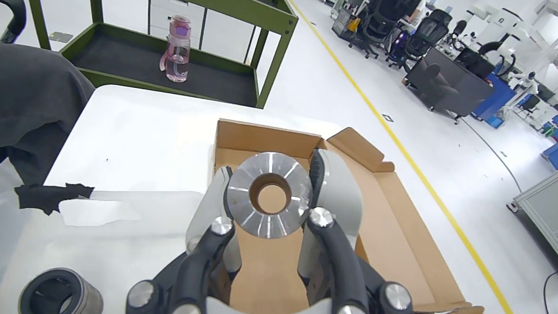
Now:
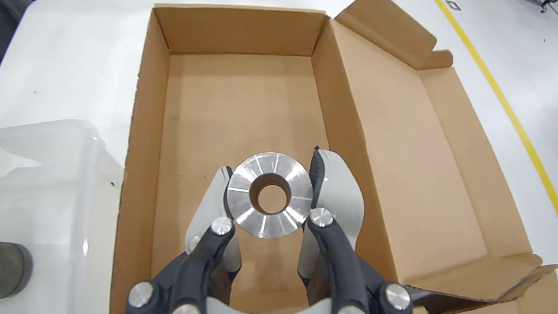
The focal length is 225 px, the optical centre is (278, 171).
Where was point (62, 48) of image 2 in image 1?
[129, 129]
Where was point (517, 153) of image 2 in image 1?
[449, 234]
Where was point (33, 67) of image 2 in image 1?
[103, 140]
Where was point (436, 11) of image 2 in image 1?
[377, 122]
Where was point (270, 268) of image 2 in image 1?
[293, 310]
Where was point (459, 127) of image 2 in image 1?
[403, 212]
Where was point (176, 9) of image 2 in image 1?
[232, 123]
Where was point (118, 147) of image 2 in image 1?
[177, 212]
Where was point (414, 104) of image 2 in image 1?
[375, 196]
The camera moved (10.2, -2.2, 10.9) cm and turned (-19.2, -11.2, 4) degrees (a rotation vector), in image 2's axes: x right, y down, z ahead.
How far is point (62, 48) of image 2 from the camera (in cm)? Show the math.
Match in image 1: (129, 129)
Lens distortion: too large to triangulate
Estimated depth ~ 29.6 cm
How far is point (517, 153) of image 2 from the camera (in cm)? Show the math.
Match in image 1: (449, 234)
Lens distortion: too large to triangulate
Estimated depth ~ 117.2 cm
